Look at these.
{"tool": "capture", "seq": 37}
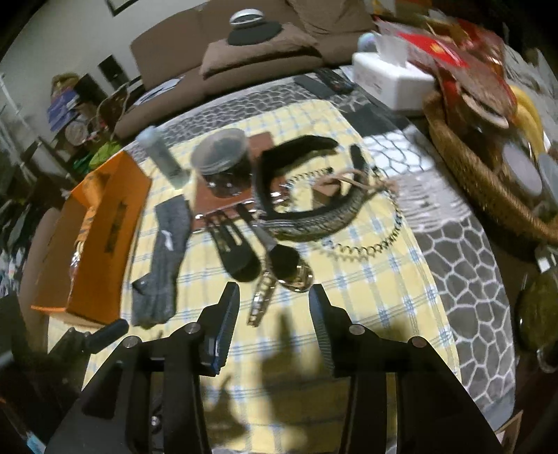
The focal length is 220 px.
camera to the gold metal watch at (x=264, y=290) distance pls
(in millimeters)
216
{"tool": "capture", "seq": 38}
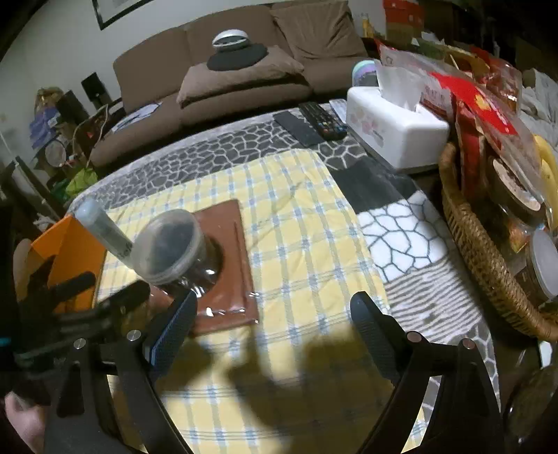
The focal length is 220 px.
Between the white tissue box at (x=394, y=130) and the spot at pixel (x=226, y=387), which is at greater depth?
white tissue box at (x=394, y=130)
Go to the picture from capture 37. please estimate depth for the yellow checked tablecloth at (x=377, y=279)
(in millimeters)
191
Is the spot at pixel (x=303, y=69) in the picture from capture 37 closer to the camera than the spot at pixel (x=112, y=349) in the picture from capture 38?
no
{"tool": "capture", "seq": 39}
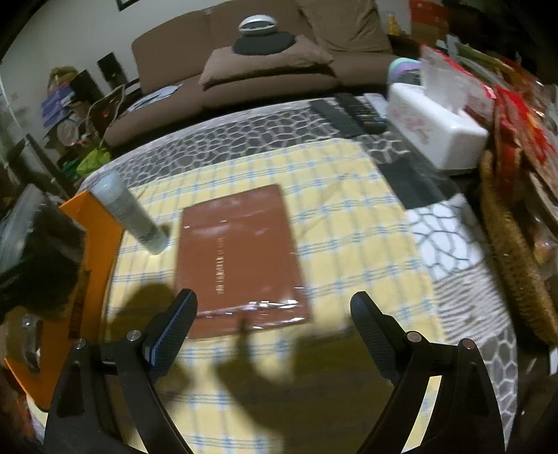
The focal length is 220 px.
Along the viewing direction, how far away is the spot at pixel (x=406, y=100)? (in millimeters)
242
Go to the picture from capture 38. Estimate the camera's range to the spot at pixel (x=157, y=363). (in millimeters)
60
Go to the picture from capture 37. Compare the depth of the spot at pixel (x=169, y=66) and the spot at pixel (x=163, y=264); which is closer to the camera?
spot at pixel (x=163, y=264)
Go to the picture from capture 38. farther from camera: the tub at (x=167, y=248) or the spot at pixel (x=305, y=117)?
spot at pixel (x=305, y=117)
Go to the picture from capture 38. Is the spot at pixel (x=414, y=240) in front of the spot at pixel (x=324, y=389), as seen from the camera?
no
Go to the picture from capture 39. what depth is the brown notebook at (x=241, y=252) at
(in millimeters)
224
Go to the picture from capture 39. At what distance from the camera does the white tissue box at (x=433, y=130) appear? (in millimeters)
211
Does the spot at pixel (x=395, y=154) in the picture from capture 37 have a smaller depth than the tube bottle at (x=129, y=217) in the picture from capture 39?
no
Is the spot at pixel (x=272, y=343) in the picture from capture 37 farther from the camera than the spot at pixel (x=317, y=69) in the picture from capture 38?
no
